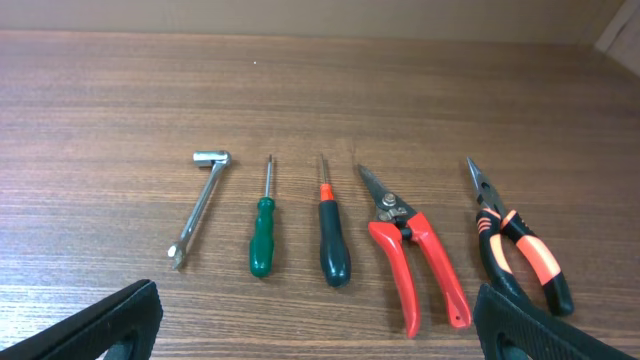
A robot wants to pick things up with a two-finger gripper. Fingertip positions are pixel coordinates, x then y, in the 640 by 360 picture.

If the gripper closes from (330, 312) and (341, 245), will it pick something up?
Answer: No

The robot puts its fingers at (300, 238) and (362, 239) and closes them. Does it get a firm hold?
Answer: Yes

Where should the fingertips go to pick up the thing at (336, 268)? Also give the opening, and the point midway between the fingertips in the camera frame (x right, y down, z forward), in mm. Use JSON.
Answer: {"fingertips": [[307, 234], [353, 234]], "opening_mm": 39, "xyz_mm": [11, 46, 272]}

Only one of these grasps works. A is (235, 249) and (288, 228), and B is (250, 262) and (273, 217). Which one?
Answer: A

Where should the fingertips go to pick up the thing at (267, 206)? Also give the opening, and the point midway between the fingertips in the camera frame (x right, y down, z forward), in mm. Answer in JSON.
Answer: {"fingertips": [[241, 238], [287, 239]], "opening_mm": 38, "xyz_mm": [-43, 49, 266]}

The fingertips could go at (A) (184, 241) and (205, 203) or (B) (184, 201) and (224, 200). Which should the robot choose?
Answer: B

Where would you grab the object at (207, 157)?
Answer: [[187, 202], [223, 197]]

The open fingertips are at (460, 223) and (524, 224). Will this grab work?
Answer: Yes

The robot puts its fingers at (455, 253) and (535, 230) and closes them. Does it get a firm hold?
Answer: Yes

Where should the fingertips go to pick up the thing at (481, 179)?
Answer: [[455, 237], [549, 244]]

